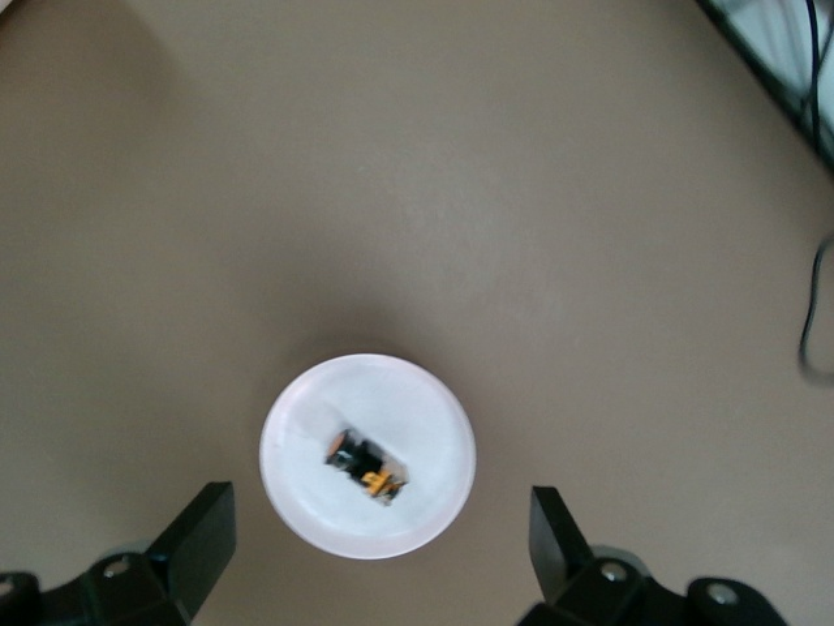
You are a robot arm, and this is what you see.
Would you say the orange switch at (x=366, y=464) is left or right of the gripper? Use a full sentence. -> The lateral correction needed for the orange switch at (x=366, y=464) is to the left.
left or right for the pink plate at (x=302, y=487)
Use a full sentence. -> To bring the tool in line with the pink plate at (x=302, y=487), nudge it left.
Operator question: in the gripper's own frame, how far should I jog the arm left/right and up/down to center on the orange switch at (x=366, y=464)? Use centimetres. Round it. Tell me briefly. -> Move 3 cm left and 9 cm down.
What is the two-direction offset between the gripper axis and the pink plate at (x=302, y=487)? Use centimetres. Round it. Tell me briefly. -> The gripper should go 9 cm left and 13 cm down.
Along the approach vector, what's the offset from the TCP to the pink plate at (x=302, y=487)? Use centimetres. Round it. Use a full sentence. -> Along where the gripper points, the separation between its tips and the pink plate at (x=302, y=487) is 28 cm.
